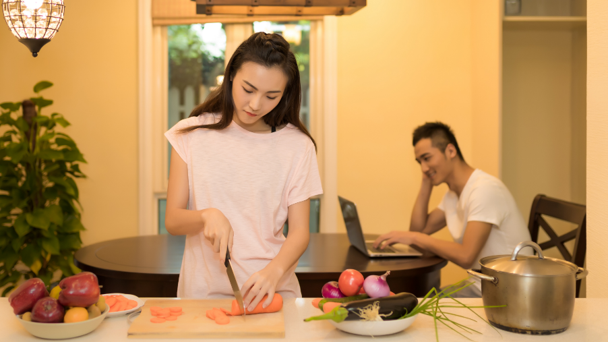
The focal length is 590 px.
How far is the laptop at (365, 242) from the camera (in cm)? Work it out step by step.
Edge pixels: (338, 196), (421, 255)
True size ≈ 46.2 cm
Size in pixels = √((421 - 338)² + (255 - 196)²) = 102 px
Depth = focal length · true size / size in pixels = 590 · 46.2 / 102 = 267.2 cm
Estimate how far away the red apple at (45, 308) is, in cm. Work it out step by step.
Edge pixels: (30, 311), (64, 311)
True size ≈ 7.2 cm
Size in pixels = 64 - 30 = 34 px
Depth = focal length · true size / size in pixels = 590 · 7.2 / 34 = 124.9 cm
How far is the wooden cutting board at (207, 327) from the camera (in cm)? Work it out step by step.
Edge pixels: (134, 319), (283, 317)
True size ≈ 33.5 cm
Size in pixels = √((283 - 134)² + (319 - 317)²) = 149 px
Depth = focal length · true size / size in pixels = 590 · 33.5 / 149 = 132.7 cm
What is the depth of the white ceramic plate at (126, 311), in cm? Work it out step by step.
Edge pixels: (107, 316), (144, 301)
True size ≈ 10.1 cm
Size in pixels = √((144 - 107)² + (316 - 301)²) = 40 px
Depth = focal length · true size / size in pixels = 590 · 10.1 / 40 = 149.0 cm
